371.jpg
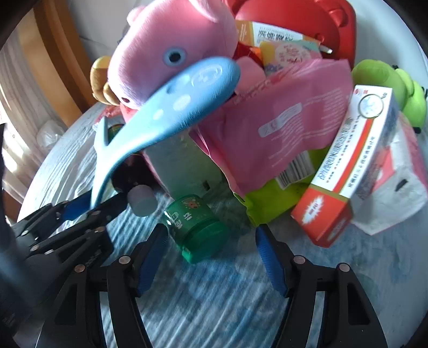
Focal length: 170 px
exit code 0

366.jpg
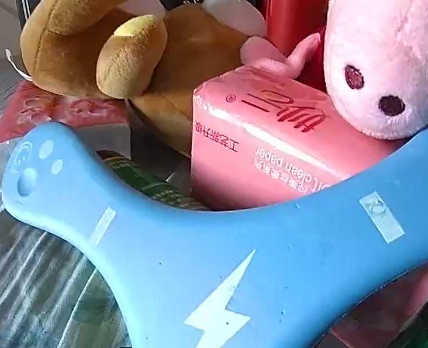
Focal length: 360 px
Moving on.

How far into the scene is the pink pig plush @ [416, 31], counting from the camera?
Approx. 86 mm.
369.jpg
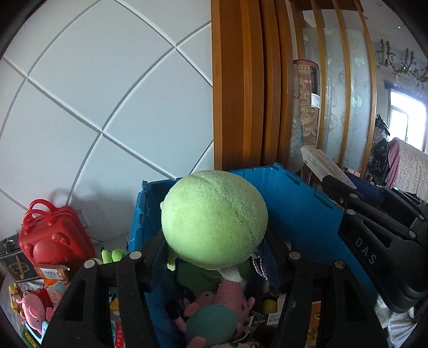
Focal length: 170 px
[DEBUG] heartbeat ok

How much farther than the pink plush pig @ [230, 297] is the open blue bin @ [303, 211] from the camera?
Approx. 104 mm.
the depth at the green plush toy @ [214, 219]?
Approx. 76 mm.
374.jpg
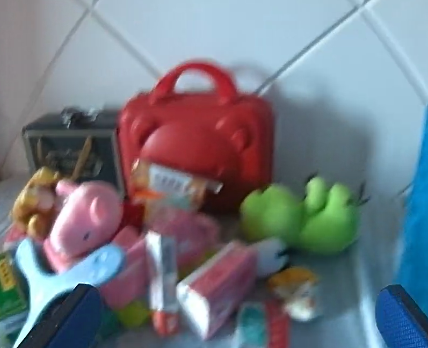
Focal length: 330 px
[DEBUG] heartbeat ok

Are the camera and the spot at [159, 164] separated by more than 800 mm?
No.
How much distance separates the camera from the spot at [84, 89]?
Approx. 750 mm.
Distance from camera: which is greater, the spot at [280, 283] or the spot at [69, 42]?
The spot at [69, 42].
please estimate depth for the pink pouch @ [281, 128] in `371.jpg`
Approx. 95 mm.
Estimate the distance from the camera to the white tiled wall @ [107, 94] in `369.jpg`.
Approx. 403 mm.
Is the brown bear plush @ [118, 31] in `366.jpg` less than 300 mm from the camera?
Yes.
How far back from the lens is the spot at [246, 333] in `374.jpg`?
Approx. 389 mm.
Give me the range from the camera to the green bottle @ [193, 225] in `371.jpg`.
Approx. 109 mm.
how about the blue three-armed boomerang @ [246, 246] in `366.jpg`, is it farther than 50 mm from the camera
Yes.
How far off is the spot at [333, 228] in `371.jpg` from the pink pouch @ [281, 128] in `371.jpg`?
Approx. 76 mm.
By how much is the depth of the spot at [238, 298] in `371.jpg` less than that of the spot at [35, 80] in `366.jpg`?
78 mm.
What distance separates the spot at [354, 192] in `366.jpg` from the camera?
Approx. 95 mm.
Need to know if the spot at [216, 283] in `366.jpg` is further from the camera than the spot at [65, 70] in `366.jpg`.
No.
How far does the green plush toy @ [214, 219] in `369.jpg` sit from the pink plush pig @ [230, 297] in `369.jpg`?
Approx. 286 mm.
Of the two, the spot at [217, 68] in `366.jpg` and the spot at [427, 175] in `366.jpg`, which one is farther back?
The spot at [217, 68] in `366.jpg`.
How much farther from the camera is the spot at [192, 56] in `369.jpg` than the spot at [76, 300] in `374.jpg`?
418 mm.
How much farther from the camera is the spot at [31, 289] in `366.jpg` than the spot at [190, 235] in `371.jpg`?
54 mm.
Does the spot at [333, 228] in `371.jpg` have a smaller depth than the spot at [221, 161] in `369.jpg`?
Yes.
